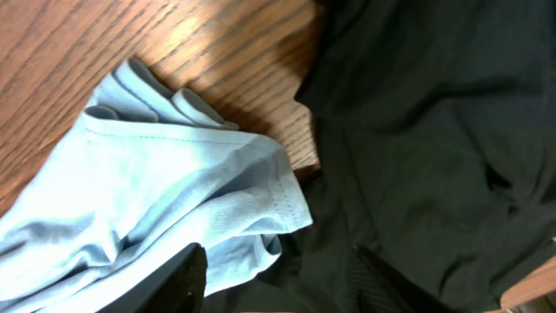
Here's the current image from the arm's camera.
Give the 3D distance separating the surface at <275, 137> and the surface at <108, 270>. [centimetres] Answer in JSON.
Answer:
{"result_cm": 13.7}
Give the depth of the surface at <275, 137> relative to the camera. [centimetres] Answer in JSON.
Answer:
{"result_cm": 17.9}
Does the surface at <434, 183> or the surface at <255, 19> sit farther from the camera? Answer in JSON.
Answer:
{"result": "surface at <434, 183>"}
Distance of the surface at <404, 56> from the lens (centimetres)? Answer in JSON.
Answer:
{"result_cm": 13.9}
